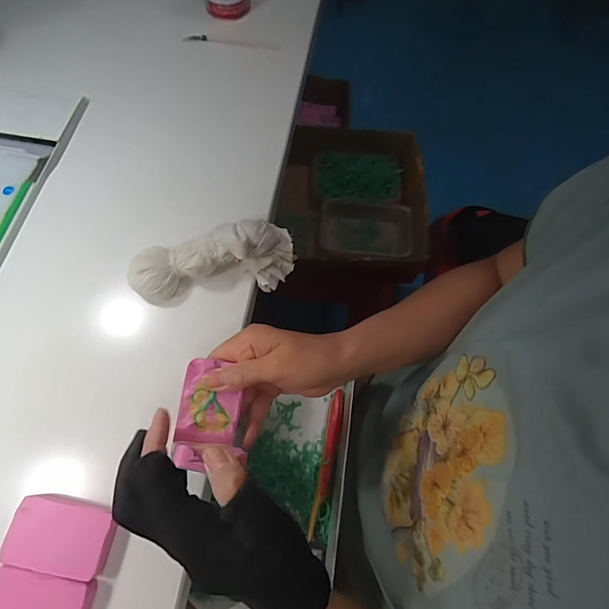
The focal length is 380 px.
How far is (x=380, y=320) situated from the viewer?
335 millimetres

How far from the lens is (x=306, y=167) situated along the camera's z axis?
0.741 meters

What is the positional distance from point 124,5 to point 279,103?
257 mm

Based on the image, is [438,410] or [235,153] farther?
[235,153]

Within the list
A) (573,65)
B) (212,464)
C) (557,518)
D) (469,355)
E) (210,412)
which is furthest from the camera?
(573,65)

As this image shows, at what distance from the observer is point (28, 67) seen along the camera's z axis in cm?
58.6

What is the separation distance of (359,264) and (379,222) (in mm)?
156

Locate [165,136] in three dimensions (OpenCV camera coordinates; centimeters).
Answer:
(-24.1, -29.2, 66.9)

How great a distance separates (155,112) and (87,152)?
129 millimetres

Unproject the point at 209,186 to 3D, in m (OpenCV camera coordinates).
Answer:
(-0.188, -0.233, 0.759)

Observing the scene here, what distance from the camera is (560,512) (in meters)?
0.179

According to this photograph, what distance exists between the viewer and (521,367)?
22.8cm

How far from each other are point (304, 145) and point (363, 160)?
0.382 feet

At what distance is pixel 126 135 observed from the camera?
64.5cm

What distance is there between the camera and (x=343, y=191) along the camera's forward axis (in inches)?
28.60

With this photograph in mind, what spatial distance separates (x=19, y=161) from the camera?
43.1cm

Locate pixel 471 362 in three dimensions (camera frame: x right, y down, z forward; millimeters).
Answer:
(113, 39, 261)

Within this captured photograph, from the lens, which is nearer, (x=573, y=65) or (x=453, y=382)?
(x=453, y=382)

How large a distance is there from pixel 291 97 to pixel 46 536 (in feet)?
2.132

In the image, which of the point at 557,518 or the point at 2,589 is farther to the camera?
the point at 2,589

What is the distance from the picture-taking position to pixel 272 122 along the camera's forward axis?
0.682 meters

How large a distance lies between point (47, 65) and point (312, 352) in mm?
639

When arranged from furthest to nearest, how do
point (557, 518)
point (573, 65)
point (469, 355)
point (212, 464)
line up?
point (573, 65) > point (469, 355) > point (212, 464) > point (557, 518)
